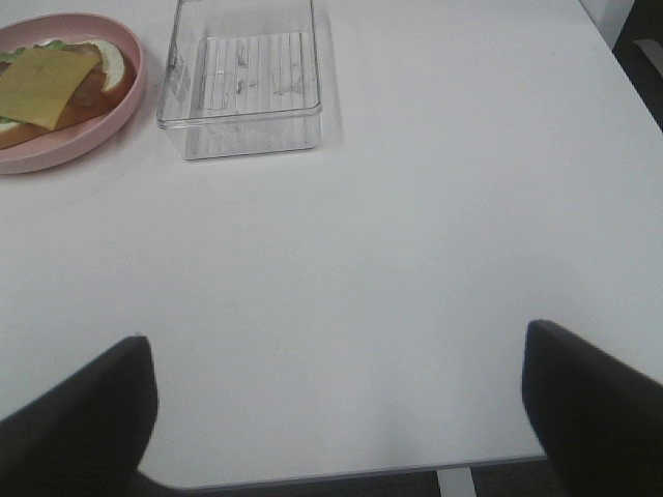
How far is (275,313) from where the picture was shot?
1.186ft

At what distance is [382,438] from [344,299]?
9.4 centimetres

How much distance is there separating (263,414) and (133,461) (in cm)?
22.7

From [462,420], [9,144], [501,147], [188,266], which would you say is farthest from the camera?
[9,144]

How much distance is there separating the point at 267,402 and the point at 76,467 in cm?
25.2

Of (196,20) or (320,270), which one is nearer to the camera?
(320,270)

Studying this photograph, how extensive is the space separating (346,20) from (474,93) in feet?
0.551

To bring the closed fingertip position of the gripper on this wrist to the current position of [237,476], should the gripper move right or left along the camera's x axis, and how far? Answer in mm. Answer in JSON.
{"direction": "left", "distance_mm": 55}

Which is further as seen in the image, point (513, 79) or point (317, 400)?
point (513, 79)

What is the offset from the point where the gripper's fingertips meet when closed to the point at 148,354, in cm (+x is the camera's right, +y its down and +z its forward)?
(-4.1, -0.4, -0.5)

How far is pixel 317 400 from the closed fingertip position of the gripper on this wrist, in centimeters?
21.9

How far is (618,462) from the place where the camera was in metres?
0.086

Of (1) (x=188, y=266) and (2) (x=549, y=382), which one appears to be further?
(1) (x=188, y=266)

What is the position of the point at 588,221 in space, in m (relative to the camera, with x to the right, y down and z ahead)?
(0.191, -0.007, 0.388)

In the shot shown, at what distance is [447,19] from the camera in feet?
1.759

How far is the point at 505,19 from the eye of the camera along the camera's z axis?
0.530 m

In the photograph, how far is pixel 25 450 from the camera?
7.4 cm

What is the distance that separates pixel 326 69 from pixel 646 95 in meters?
0.289

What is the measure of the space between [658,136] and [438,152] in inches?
7.07

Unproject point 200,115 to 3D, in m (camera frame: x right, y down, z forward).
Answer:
(-0.122, -0.107, 0.481)

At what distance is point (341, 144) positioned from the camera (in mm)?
448

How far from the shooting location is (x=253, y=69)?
514mm

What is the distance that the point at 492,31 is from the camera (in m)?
0.519

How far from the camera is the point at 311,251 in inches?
15.28

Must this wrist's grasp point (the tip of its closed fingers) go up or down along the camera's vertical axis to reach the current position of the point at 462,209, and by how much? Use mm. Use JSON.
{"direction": "up", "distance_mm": 48}

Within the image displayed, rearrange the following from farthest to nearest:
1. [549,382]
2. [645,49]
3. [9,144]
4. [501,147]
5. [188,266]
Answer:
[645,49], [9,144], [501,147], [188,266], [549,382]

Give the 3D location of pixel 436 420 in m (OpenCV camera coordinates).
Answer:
(0.063, 0.115, 0.315)
